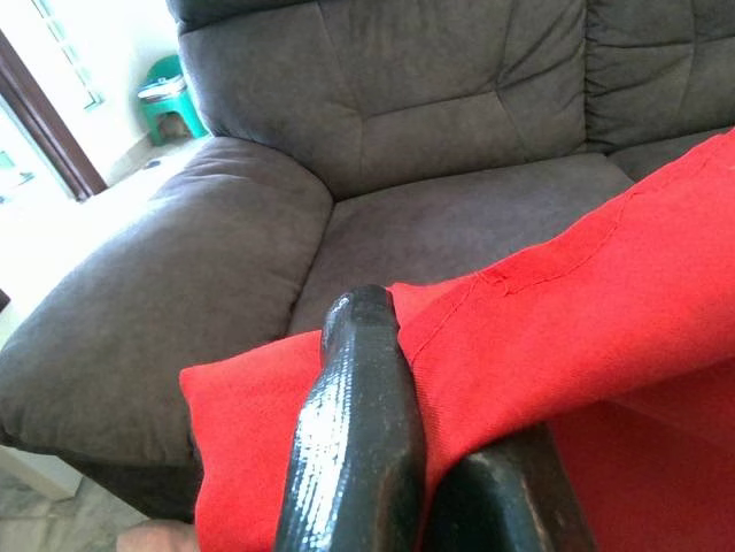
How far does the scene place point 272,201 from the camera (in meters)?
0.692

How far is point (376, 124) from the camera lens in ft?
2.542

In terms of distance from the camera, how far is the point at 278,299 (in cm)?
56.7

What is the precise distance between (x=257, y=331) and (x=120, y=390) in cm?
14.6

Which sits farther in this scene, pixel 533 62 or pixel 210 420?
pixel 533 62

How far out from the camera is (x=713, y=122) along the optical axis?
0.708 metres

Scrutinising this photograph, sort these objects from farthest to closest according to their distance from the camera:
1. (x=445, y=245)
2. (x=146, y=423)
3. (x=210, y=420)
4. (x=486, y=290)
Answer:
(x=445, y=245), (x=146, y=423), (x=210, y=420), (x=486, y=290)

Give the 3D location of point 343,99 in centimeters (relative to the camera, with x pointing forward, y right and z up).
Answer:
(76.6, -4.6, 28.8)

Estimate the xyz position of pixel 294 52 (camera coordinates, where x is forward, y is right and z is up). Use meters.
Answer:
(0.755, -0.126, 0.361)

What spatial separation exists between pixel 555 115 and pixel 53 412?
0.768 metres

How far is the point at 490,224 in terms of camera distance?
0.619 meters

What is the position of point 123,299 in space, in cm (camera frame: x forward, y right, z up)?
(47.1, -25.2, -2.5)

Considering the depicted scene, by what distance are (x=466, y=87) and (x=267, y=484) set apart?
0.761 meters

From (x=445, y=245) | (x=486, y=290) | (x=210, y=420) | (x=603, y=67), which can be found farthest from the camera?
(x=603, y=67)

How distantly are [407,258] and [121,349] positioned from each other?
0.341m

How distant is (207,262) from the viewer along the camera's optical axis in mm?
534

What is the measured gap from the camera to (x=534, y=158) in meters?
0.767

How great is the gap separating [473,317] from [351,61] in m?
0.767

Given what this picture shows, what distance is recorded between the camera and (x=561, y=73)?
0.733 meters

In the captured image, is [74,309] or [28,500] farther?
[28,500]

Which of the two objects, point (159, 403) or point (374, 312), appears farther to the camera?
point (159, 403)

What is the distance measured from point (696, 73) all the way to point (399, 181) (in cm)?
47.4

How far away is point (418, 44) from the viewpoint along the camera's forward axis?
0.728 meters
